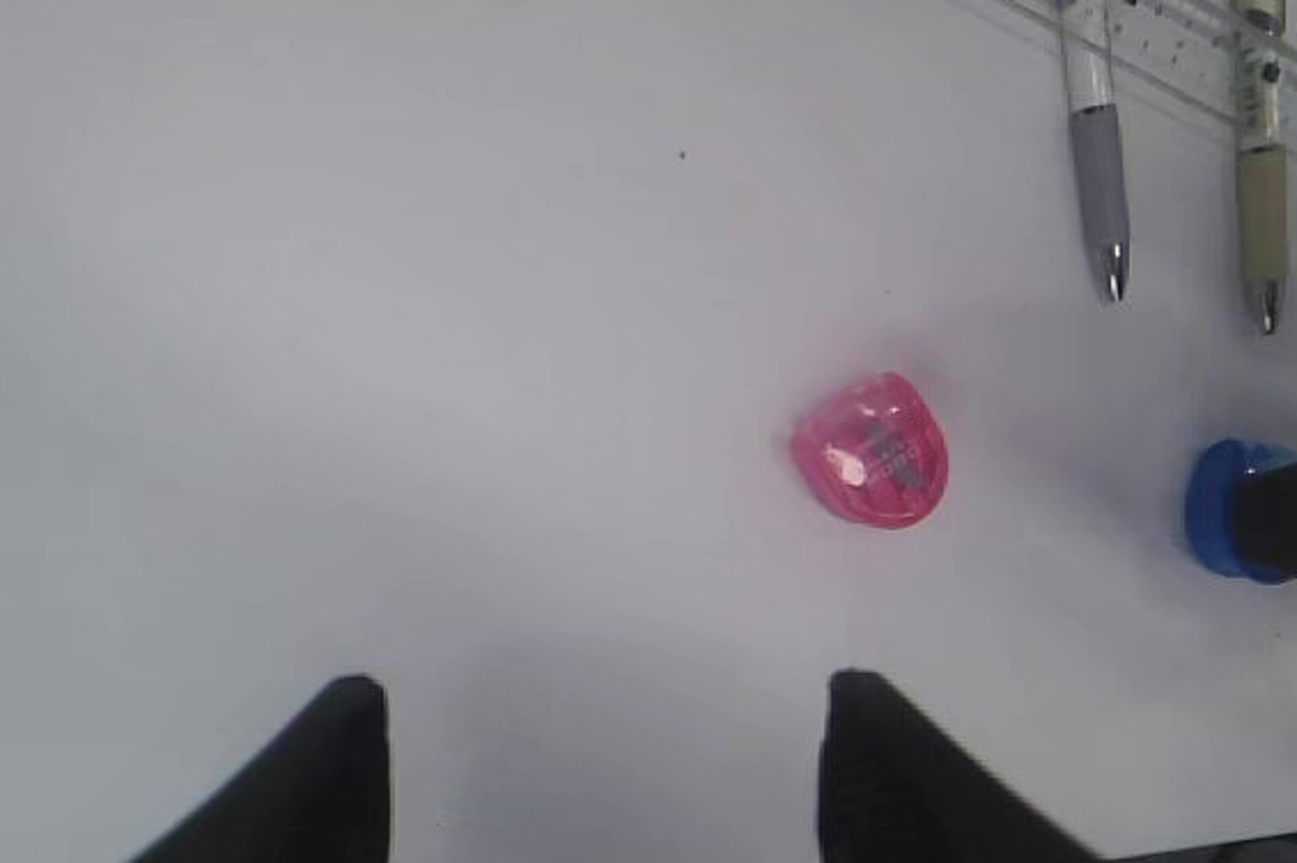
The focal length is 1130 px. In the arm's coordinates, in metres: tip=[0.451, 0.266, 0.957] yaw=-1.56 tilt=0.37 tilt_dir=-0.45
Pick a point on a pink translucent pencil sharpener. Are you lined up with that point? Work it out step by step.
Pink translucent pencil sharpener: at (871, 460)
Spot straight below the gripper: (478, 547)
Gap right in the image ≈ 0.106 m
Gap up in the image ≈ 0.025 m
Image right, in the arm's axes = (cos(yaw), sin(yaw)) = (cos(-1.56), sin(-1.56)) = (0.011, -1.000)
Image up, in the arm's axes = (-sin(yaw), cos(yaw)) = (1.000, 0.011)
Move = gap right * image right + gap up * image up = 0.106 * (0.011, -1.000) + 0.025 * (1.000, 0.011) = (0.026, -0.106) m
New position = tip + move = (0.451, 0.266) + (0.026, -0.106) = (0.477, 0.160) m
Length of the move = sqrt(0.026^2 + (-0.106)^2) = 0.109 m
Lined up (within 0.02 m)? 0.109 >= 0.02, so no
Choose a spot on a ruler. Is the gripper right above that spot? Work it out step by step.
Ruler: at (1183, 42)
Spot straight below the gripper: (478, 547)
Gap right in the image ≈ 0.207 m
Gap up in the image ≈ 0.149 m
Image right, in the arm's axes = (cos(yaw), sin(yaw)) = (cos(-1.56), sin(-1.56)) = (0.011, -1.000)
Image up, in the arm's axes = (-sin(yaw), cos(yaw)) = (1.000, 0.011)
Move = gap right * image right + gap up * image up = 0.207 * (0.011, -1.000) + 0.149 * (1.000, 0.011) = (0.151, -0.205) m
New position = tip + move = (0.451, 0.266) + (0.151, -0.205) = (0.602, 0.061) m
Length of the move = sqrt(0.151^2 + (-0.205)^2) = 0.255 m
Lined up (within 0.02 m)? 0.255 >= 0.02, so no
